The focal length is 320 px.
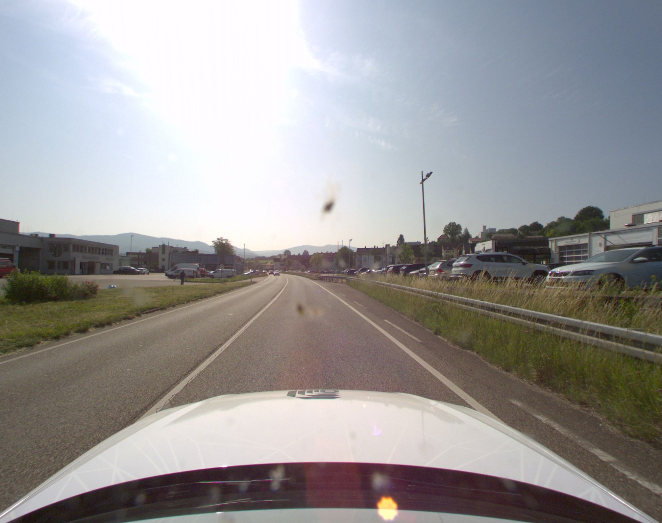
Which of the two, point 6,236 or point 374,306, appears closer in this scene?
point 374,306

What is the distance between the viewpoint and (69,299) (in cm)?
1322

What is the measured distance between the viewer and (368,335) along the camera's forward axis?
757 cm

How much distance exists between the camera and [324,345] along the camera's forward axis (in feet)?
21.4

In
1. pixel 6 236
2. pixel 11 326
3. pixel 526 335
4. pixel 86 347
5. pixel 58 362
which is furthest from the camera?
pixel 6 236

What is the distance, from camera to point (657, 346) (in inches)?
142

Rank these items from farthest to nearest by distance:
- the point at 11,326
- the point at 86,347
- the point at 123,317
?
the point at 123,317
the point at 11,326
the point at 86,347

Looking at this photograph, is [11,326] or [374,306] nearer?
[11,326]

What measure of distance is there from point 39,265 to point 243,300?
58957 mm

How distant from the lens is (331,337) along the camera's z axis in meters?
7.37

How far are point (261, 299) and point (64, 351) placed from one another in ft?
36.8

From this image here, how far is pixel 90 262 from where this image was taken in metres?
60.0

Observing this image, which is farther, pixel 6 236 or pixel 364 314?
pixel 6 236

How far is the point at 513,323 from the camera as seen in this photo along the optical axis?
5.58 metres

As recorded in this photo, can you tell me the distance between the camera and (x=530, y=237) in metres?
42.0

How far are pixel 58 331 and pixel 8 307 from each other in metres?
5.63

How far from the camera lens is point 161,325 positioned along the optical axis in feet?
31.0

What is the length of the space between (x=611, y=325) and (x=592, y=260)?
7857 millimetres

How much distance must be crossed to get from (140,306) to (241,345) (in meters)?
7.80

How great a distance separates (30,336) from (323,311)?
853cm

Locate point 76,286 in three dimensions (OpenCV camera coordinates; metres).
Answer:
(-11.49, 1.09, 13.55)

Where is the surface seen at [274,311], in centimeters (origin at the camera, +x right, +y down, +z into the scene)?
(-219, 190, 1193)

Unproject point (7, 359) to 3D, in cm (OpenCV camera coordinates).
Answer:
(-611, 182, 554)
